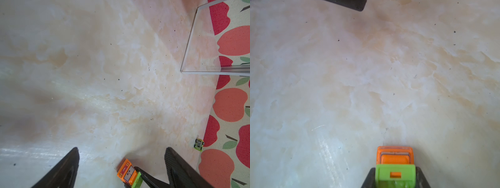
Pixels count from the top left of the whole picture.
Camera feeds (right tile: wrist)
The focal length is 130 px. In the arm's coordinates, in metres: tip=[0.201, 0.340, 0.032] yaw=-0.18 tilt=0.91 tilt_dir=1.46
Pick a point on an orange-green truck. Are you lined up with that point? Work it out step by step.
Orange-green truck: at (395, 156)
Going straight down, the gripper lands at: (394, 175)
Error right in the image: about 0.000 m
Error up in the image: about 0.012 m
Image right, in the arm's axes = (cos(yaw), sin(yaw)) = (cos(-0.18), sin(-0.18)) = (0.984, -0.179)
Image up, in the arm's axes = (-sin(yaw), cos(yaw)) = (0.179, 0.984)
Move = error right * image right + error up * image up = 0.000 * (0.984, -0.179) + 0.012 * (0.179, 0.984) = (0.002, 0.012) m
Goal = tip + move = (0.201, 0.340) + (0.002, 0.012) = (0.203, 0.352) m
Distance to move = sqrt(0.002^2 + 0.012^2) = 0.012 m
Lined up (within 0.02 m)? 0.012 < 0.02, so yes
